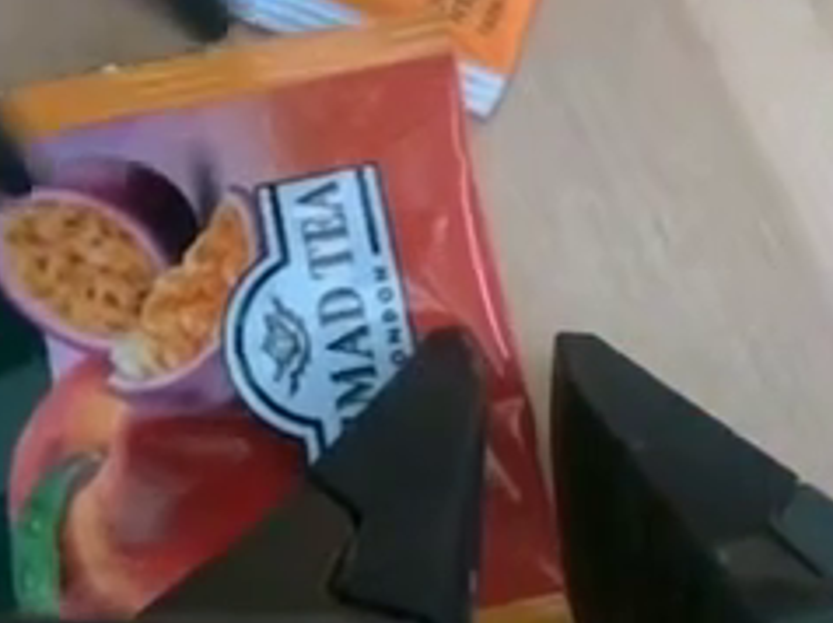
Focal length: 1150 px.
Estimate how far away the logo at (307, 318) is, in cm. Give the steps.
Physical span: about 1.5 cm
Endpoints: (224, 335), (403, 299)
Span in the image = sqrt((403 - 224)^2 + (335 - 299)^2) = 183 px
Distance from the camera = focal length * physical span / span in the image = 1150 * 1.5 / 183 = 9.4 cm
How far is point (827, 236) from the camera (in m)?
0.103
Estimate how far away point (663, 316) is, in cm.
10.1
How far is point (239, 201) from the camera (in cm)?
9.9
